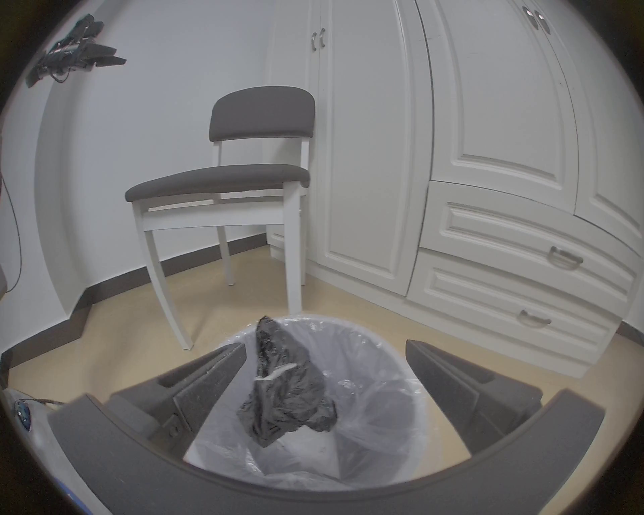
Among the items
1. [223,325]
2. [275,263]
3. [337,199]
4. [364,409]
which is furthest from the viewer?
[275,263]

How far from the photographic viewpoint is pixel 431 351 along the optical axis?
7.3cm

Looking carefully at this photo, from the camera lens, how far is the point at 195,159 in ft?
2.392

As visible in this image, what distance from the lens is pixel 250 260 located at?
0.987m

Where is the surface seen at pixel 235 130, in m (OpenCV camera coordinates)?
(-0.303, -0.444, 0.487)

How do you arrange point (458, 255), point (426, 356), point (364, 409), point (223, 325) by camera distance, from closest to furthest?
point (426, 356) < point (364, 409) < point (458, 255) < point (223, 325)

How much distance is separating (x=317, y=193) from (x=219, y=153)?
16.30 inches

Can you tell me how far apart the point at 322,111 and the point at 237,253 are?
0.939 metres

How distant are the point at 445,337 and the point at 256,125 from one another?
3.105 feet

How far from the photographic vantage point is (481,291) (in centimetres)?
36.8

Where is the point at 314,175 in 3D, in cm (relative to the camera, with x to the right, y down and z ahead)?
(-2.9, -32.0, 63.6)

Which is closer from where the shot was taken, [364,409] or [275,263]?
[364,409]

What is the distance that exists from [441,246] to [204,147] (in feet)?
3.854

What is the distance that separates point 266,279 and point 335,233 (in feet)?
1.295

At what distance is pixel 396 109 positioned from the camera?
1.228 feet

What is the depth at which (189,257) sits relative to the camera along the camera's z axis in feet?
2.763

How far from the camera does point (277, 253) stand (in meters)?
0.998

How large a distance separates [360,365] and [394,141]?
53.6 centimetres

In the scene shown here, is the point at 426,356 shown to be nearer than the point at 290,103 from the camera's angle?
Yes

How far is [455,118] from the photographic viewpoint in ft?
0.951

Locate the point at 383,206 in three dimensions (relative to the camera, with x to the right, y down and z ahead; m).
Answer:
(0.188, -0.156, 0.503)

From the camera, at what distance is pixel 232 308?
1.924 ft
